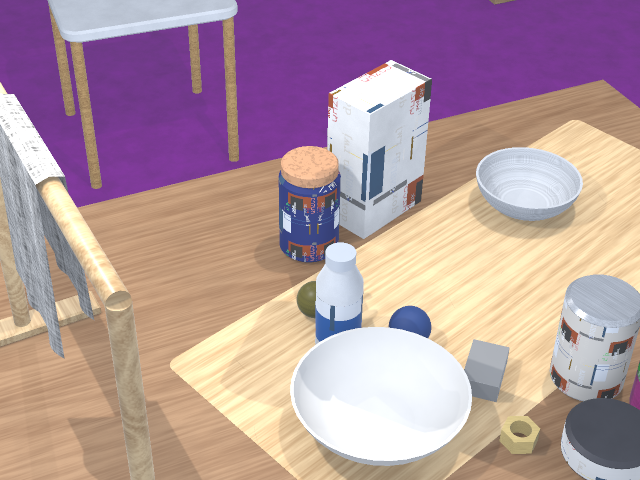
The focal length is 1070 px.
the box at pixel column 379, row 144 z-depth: 119 cm
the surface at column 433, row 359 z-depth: 106 cm
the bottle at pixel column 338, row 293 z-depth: 105 cm
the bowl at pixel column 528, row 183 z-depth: 134 cm
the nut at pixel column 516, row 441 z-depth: 100 cm
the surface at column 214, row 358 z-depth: 110 cm
